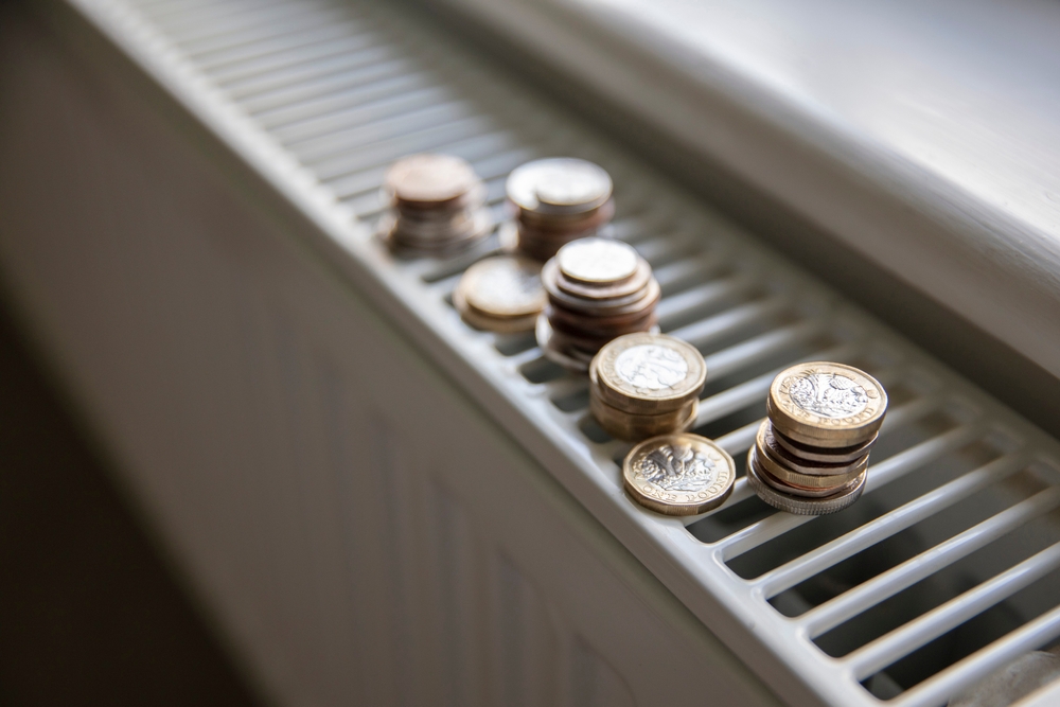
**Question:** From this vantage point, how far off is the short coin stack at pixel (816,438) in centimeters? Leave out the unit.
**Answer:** 28.0

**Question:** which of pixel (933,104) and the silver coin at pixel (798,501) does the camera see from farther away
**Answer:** pixel (933,104)

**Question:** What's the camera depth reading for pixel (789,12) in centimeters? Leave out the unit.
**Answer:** 38.6

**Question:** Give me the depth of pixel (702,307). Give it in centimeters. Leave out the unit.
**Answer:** 34.5

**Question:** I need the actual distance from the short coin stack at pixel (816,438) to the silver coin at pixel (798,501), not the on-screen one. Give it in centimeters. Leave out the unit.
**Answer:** 1.5

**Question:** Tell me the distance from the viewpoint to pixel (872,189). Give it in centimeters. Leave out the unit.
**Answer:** 31.2

